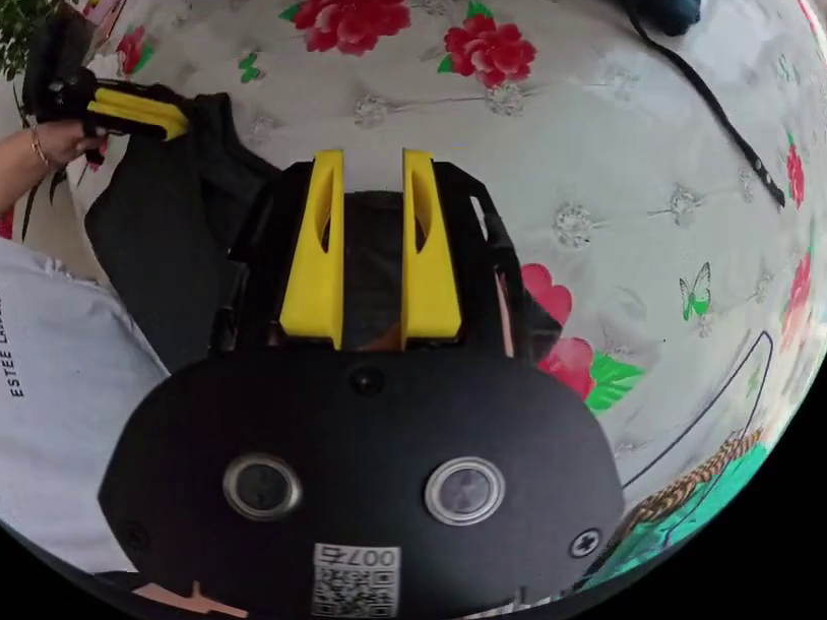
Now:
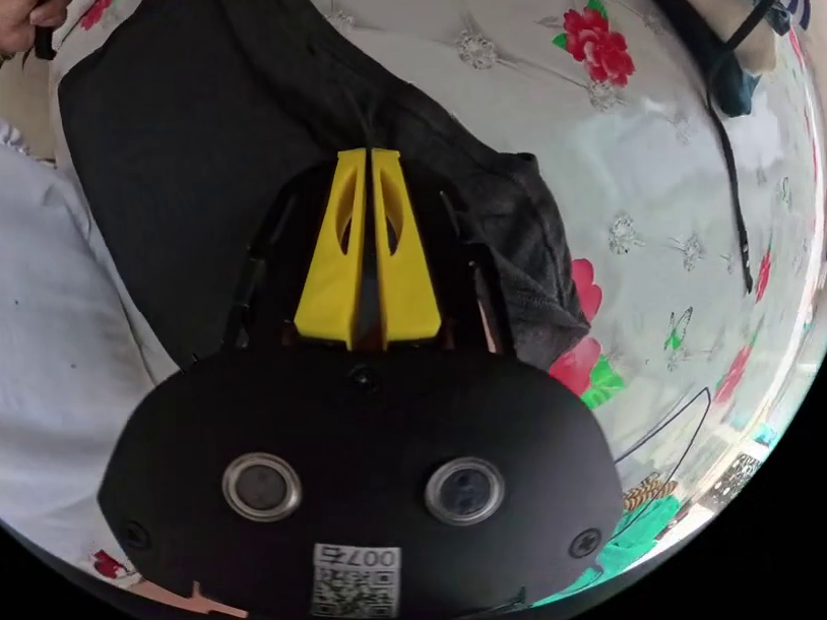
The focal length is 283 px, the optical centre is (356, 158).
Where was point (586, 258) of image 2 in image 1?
[535, 263]
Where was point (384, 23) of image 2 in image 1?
[293, 118]
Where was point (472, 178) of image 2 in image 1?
[383, 227]
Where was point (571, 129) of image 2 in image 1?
[476, 146]
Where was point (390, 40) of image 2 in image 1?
[300, 131]
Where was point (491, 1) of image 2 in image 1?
[373, 59]
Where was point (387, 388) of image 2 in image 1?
on the gripper
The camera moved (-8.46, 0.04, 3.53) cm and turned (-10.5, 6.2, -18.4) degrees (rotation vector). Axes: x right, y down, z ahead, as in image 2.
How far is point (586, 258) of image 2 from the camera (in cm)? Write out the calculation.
Same point in image 1: (535, 263)
Lens distortion: too large to triangulate
Depth by eye: about 15.6 cm
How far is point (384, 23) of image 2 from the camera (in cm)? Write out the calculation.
Same point in image 1: (293, 118)
Lens distortion: too large to triangulate
Depth by eye: about 20.5 cm
